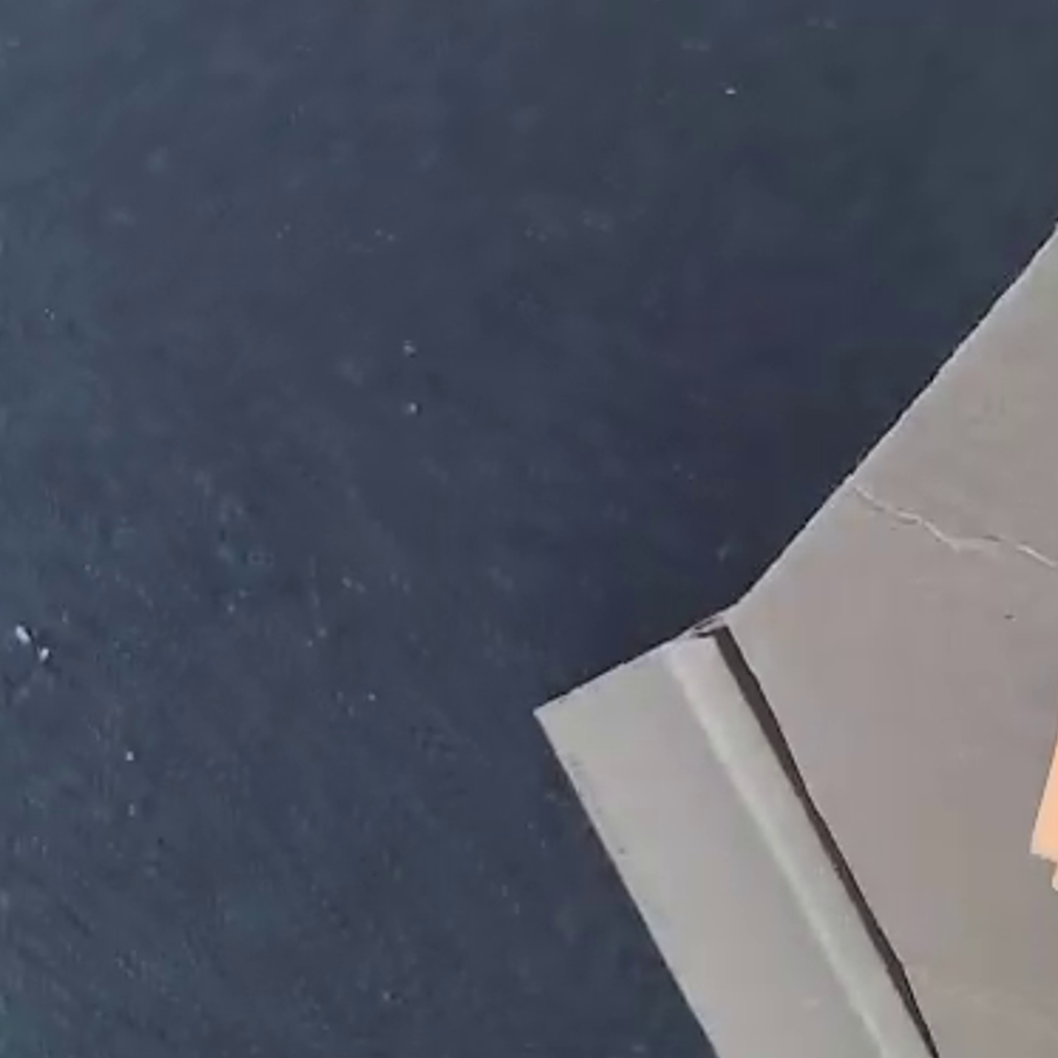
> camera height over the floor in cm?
~25.8 cm.
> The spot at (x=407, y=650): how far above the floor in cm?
~0.0 cm.
